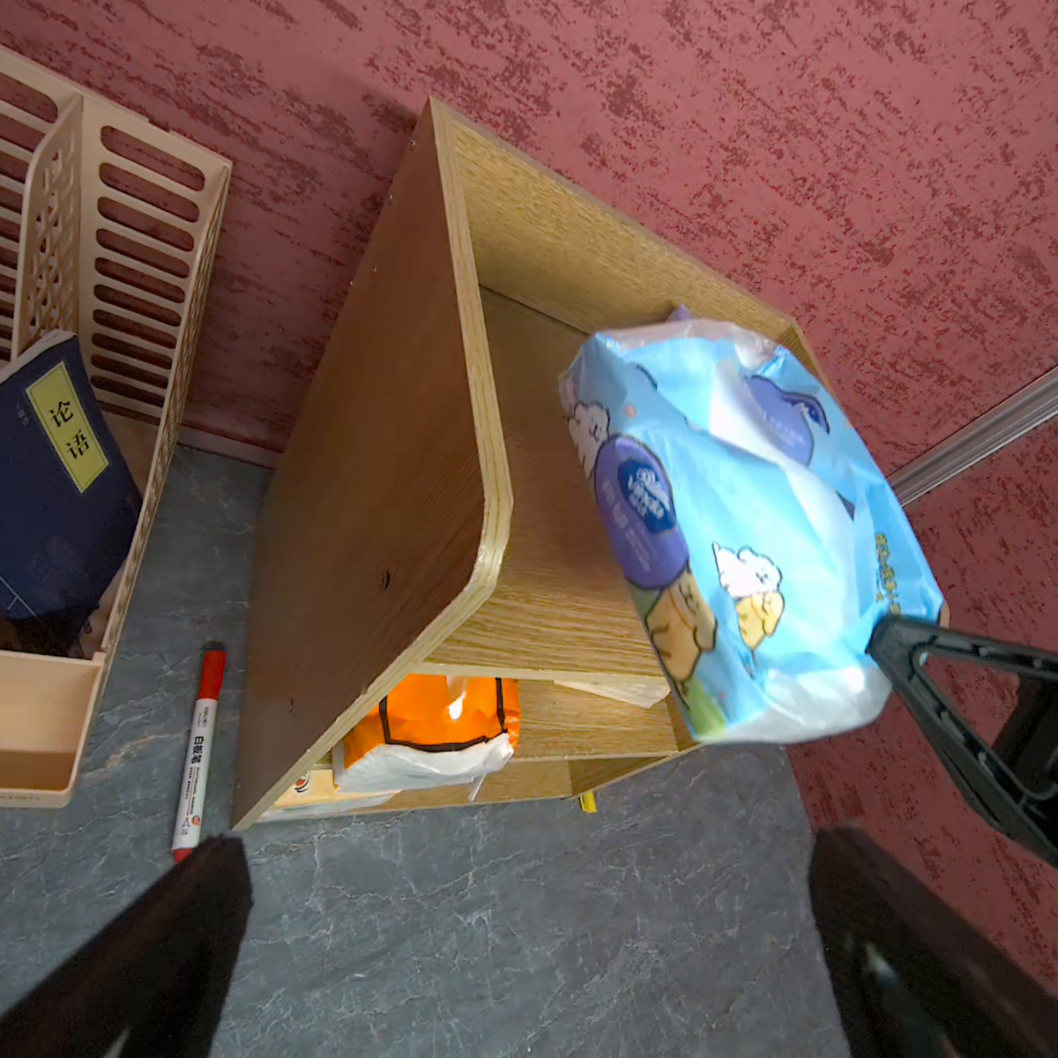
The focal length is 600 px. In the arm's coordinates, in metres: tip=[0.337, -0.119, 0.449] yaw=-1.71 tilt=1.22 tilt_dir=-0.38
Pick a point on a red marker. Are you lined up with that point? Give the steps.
Red marker: at (194, 747)
Where the gripper would land, going straight down: (164, 995)
Error right in the image ~ -0.030 m (measured in the arm's xy plane; from this camera angle, the point appears right of the landing spot)
Error up in the image ~ 0.140 m
Image right, in the arm's axes = (cos(yaw), sin(yaw)) = (cos(-1.71), sin(-1.71)) = (-0.139, -0.990)
Image up, in the arm's axes = (-sin(yaw), cos(yaw)) = (0.990, -0.139)
Move = error right * image right + error up * image up = -0.030 * (-0.139, -0.990) + 0.140 * (0.990, -0.139) = (0.143, 0.010) m
New position = tip + move = (0.337, -0.119) + (0.143, 0.010) = (0.480, -0.109) m
Length of the move = sqrt(0.143**2 + 0.010**2) = 0.143 m
Lined up (within 0.02 m)? 0.143 >= 0.02, so no
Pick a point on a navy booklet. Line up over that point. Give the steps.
Navy booklet: at (11, 482)
Where the gripper would land, going straight down: (164, 995)
Error right in the image ~ -0.183 m
Error up in the image ~ 0.234 m
Image right, in the arm's axes = (cos(yaw), sin(yaw)) = (cos(-1.71), sin(-1.71)) = (-0.139, -0.990)
Image up, in the arm's axes = (-sin(yaw), cos(yaw)) = (0.990, -0.139)
Move = error right * image right + error up * image up = -0.183 * (-0.139, -0.990) + 0.234 * (0.990, -0.139) = (0.257, 0.149) m
New position = tip + move = (0.337, -0.119) + (0.257, 0.149) = (0.594, 0.030) m
Length of the move = sqrt(0.257**2 + 0.149**2) = 0.297 m
Lined up already (within 0.02 m)? 0.297 >= 0.02, so no
